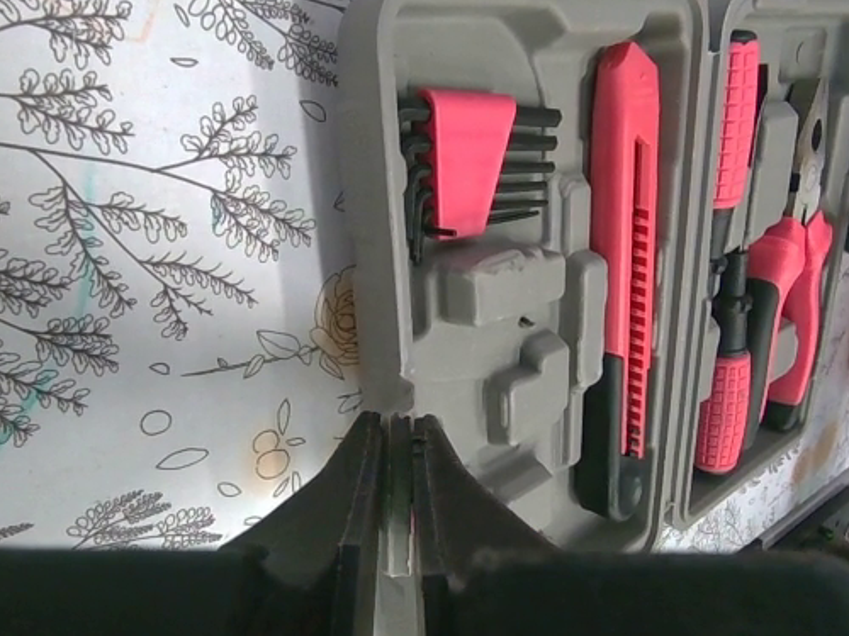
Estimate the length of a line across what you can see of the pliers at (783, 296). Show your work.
True span ≈ 15.6 cm
Edges: (767, 424), (812, 82)
Apparent span = √((812 − 767)² + (424 − 82)²) = 345 px
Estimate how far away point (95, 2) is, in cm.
11.1
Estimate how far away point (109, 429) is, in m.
0.132
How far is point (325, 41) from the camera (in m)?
0.140
